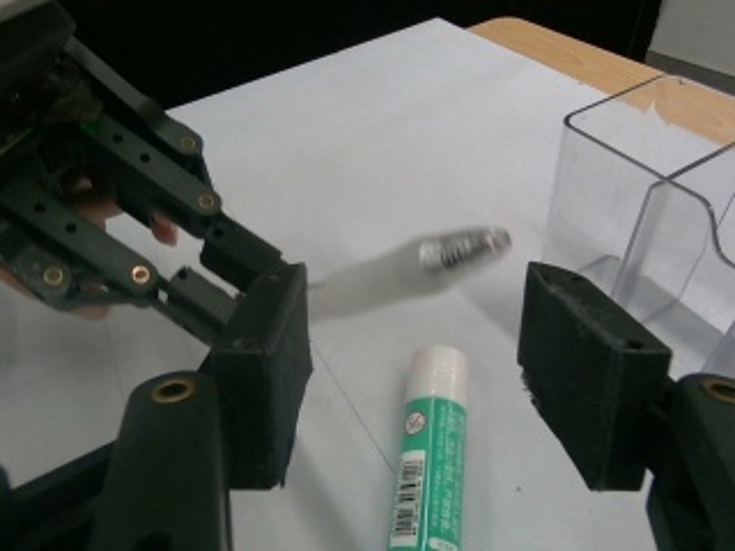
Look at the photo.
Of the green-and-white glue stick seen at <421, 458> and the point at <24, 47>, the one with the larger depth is the green-and-white glue stick seen at <421, 458>.
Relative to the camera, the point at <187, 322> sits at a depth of 157 mm.
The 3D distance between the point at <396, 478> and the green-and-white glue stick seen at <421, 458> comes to 28 mm.
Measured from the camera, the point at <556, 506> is 187 mm away.
